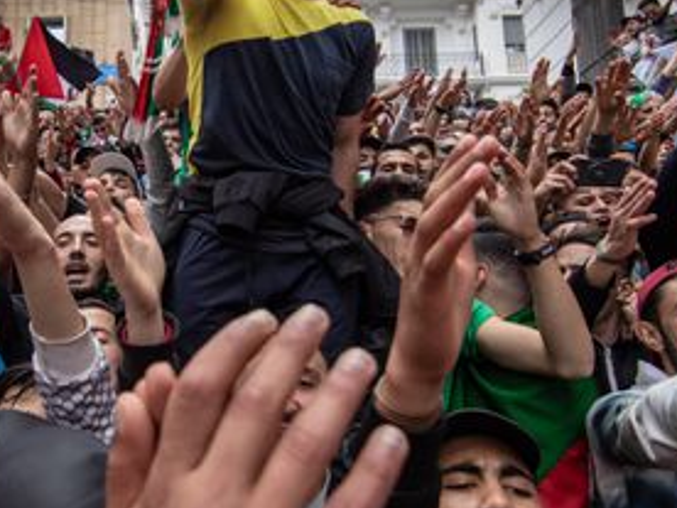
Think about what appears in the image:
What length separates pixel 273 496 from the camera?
694mm

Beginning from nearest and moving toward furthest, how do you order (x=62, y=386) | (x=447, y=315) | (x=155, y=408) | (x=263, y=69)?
(x=155, y=408)
(x=447, y=315)
(x=62, y=386)
(x=263, y=69)

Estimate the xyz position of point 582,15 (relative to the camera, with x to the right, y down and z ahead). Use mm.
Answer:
(3887, -4012, 14723)

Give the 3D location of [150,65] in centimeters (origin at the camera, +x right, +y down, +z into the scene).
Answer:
(-99, -100, 413)

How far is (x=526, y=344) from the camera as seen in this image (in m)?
2.71

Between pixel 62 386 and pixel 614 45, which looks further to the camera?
pixel 614 45

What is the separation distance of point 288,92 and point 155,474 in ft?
6.63

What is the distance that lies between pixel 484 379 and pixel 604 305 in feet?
2.18

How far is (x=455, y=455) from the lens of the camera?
2.23m

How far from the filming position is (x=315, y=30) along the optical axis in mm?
2687

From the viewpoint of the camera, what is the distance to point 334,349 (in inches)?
102

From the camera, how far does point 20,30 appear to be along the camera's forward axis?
1000 inches

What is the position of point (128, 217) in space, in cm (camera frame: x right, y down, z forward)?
(-65, -11, 242)

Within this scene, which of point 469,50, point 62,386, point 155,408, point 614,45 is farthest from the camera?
point 469,50

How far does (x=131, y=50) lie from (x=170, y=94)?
27.9 metres

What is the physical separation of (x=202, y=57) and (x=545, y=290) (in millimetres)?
1271

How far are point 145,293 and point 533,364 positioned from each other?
3.97 feet

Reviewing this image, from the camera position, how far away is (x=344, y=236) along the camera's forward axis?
2623 mm

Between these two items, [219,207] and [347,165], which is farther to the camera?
[347,165]

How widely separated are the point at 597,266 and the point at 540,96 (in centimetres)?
360

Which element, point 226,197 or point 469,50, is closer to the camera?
point 226,197

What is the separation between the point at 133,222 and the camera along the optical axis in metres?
2.38

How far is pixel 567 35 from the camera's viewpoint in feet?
51.1
